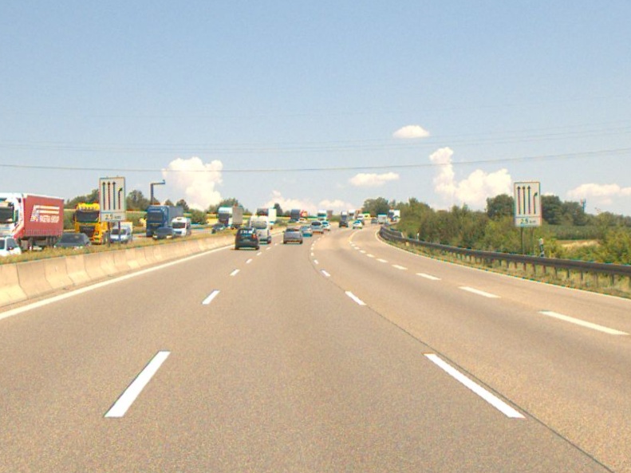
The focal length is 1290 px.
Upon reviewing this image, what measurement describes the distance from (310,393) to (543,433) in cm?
302

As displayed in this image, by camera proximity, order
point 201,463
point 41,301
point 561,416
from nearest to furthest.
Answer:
point 201,463 < point 561,416 < point 41,301

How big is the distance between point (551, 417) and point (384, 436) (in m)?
1.96

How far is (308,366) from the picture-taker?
15.4 metres

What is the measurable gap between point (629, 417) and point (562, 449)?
6.70 ft

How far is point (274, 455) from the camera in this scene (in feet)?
30.0

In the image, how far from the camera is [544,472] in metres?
8.75

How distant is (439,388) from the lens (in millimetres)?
13428

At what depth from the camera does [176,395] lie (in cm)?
1247

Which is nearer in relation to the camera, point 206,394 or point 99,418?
point 99,418

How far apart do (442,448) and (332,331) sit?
1143 cm

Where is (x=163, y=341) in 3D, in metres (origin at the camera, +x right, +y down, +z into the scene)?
(-2.21, 1.47, 18.75)

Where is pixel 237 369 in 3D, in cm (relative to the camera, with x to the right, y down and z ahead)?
(-91, 147, 1495)

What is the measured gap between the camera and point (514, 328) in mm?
22524

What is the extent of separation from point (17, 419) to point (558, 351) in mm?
9297

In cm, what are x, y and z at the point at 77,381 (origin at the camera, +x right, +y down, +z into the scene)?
(-252, 147, 1362)

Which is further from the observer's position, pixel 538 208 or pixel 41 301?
pixel 538 208

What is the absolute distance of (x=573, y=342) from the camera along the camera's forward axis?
19.4 m

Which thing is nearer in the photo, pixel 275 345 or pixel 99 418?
pixel 99 418

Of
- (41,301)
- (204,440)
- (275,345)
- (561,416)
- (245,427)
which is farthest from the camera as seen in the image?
(41,301)

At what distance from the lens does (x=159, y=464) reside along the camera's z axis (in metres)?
8.66

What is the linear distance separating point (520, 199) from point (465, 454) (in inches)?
2076

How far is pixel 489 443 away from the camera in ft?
32.4
